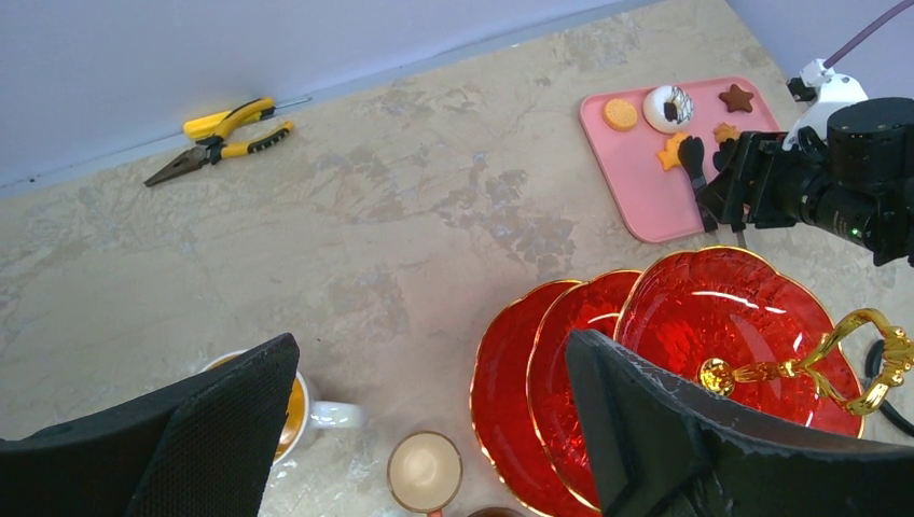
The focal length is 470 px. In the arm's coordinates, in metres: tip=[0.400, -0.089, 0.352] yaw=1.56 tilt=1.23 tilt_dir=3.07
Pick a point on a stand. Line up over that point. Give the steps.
Stand: pixel (733, 323)
Going straight down, the gripper lands at: (397, 417)
Error right in the image ~ 0.202 m
Error up in the image ~ 0.043 m
Image right, in the arm's axes = (cos(yaw), sin(yaw)) = (cos(1.56), sin(1.56)) = (0.011, 1.000)
Image up, in the arm's axes = (-sin(yaw), cos(yaw)) = (-1.000, 0.011)
Move = error right * image right + error up * image up = 0.202 * (0.011, 1.000) + 0.043 * (-1.000, 0.011) = (-0.041, 0.202) m
Goal = tip + move = (0.400, -0.089) + (-0.041, 0.202) = (0.359, 0.113) m
Length of the move = sqrt((-0.041)**2 + 0.202**2) = 0.206 m
Lined up already (within 0.02 m)? 0.206 >= 0.02, so no
